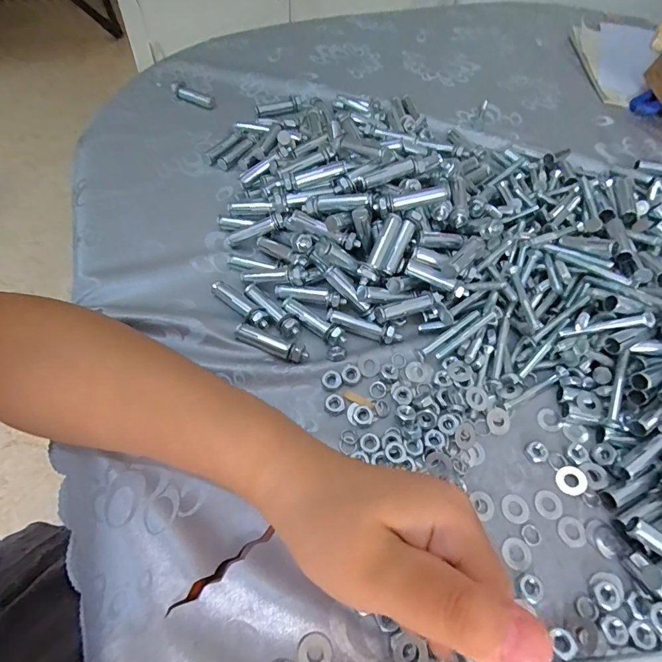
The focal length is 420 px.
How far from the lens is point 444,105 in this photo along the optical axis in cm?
49.6

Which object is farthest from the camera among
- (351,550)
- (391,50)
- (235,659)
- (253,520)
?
(391,50)

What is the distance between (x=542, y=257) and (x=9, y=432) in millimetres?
1185

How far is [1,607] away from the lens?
1.078ft

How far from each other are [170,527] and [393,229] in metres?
0.237

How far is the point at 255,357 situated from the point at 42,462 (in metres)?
0.960

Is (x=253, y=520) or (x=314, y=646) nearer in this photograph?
(x=314, y=646)

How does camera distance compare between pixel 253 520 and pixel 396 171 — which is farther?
pixel 396 171

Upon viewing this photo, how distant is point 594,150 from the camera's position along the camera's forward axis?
45.1 centimetres

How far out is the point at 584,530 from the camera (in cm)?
24.5

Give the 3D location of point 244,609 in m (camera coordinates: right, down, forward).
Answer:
(-0.044, 0.142, 0.212)

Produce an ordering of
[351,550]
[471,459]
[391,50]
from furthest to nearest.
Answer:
[391,50], [471,459], [351,550]

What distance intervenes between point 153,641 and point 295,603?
0.234 feet

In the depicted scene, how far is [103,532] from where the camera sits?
23.5cm

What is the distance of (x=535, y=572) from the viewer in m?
0.232

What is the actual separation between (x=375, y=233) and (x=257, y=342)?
121 millimetres

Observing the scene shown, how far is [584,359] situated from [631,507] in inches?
3.66

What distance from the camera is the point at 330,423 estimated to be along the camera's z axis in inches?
10.71

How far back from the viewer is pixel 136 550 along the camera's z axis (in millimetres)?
225

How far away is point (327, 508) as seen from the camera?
161mm

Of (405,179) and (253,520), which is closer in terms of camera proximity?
(253,520)

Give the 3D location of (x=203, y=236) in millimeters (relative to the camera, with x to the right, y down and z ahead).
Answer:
(-108, -81, 354)

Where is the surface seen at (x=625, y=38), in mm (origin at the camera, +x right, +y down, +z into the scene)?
(430, -428, 607)
